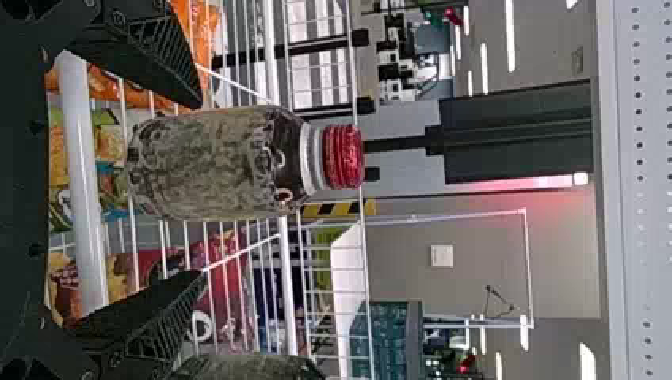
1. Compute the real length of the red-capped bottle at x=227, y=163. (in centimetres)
around 12.8 cm
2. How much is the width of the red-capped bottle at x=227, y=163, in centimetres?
around 6.0 cm
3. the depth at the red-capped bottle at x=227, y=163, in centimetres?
around 17.6 cm
